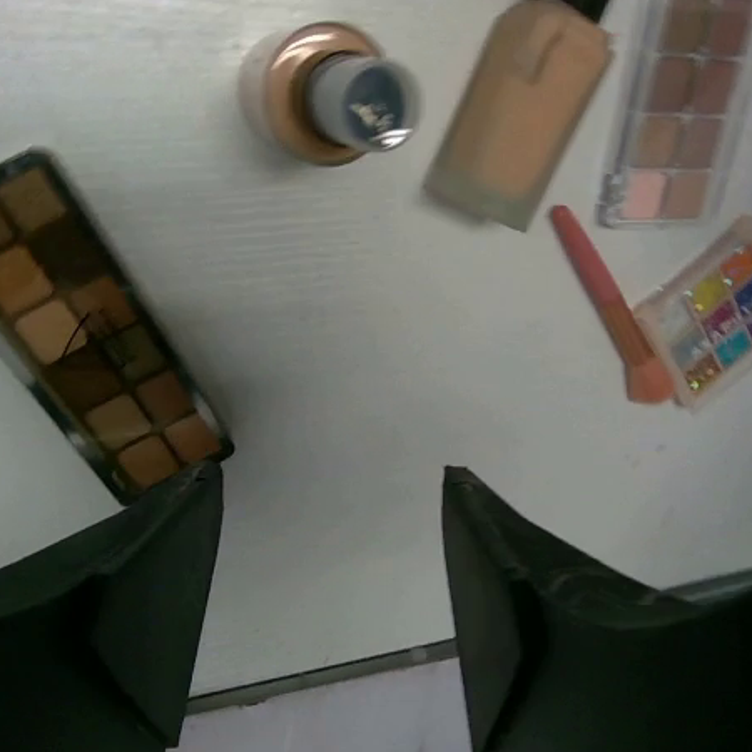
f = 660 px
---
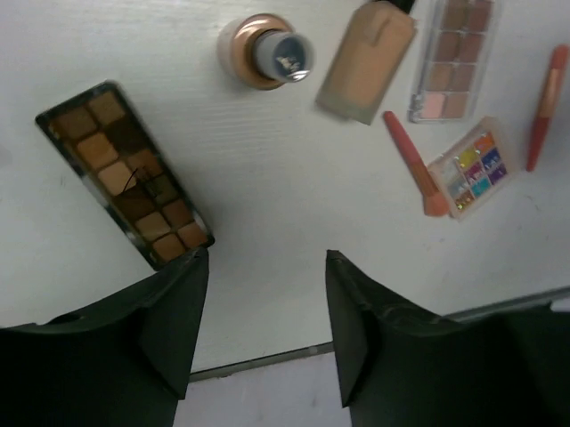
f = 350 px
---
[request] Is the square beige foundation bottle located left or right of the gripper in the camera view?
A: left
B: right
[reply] B
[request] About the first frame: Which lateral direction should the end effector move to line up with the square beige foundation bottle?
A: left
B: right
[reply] B
